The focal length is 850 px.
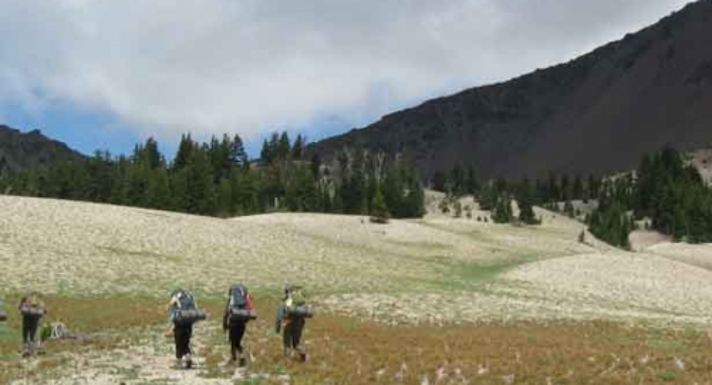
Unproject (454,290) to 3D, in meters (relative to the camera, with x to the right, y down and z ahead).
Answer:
(6.74, 6.72, 58.12)

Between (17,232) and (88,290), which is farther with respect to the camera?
(17,232)

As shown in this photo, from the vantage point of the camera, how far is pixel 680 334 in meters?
38.1

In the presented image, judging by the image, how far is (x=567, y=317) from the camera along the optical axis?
151 feet

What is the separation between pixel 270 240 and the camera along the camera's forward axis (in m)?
80.5

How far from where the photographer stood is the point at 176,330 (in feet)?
84.9

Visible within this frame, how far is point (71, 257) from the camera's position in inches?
2347

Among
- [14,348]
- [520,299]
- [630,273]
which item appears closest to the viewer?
[14,348]

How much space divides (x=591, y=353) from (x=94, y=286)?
30707mm

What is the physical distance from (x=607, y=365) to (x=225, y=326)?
39.1ft

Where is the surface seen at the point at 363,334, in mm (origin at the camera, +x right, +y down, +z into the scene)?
(322, 5605, 33977)

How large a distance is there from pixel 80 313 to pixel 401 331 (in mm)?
14704

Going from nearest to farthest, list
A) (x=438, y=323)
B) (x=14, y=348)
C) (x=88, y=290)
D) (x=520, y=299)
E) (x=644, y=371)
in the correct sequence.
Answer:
(x=644, y=371) → (x=14, y=348) → (x=438, y=323) → (x=88, y=290) → (x=520, y=299)

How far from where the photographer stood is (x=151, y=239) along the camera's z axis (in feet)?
236

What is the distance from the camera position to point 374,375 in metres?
23.8

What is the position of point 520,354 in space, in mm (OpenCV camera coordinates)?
(5600, 5503, 28674)

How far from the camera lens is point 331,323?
3856cm

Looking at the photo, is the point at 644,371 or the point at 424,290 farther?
the point at 424,290

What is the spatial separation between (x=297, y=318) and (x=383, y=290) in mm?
28923

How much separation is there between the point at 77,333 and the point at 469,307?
22.3m

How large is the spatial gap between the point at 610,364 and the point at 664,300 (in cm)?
4033

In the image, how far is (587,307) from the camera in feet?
182
